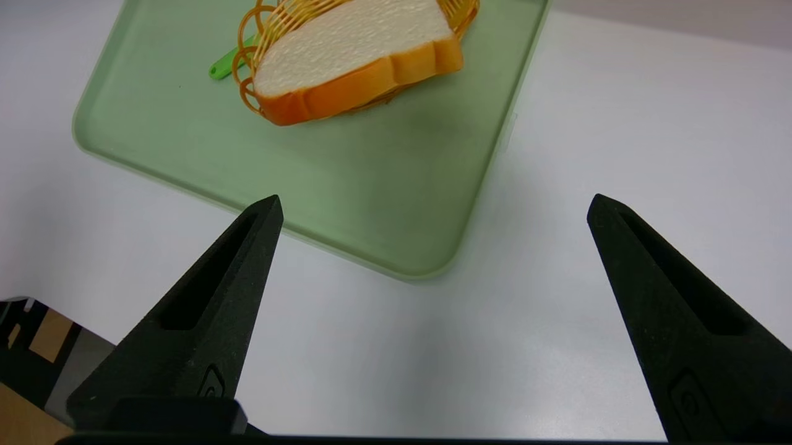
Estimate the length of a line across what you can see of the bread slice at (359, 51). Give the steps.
Actual size ≈ 12.5 cm
Edges: (254, 90), (446, 19)
Size in the image = √((446 − 254)² + (90 − 19)²) = 205 px
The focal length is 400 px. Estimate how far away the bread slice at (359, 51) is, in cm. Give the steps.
Distance from the camera = focal length × actual size ÷ size in the image = 400 × 12.5 ÷ 205 = 24.4 cm
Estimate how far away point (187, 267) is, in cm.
33.2
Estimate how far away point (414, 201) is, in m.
0.294
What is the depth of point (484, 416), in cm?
26.0
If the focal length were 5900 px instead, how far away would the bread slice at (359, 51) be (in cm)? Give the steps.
Distance from the camera = focal length × actual size ÷ size in the image = 5900 × 12.5 ÷ 205 = 359.8 cm
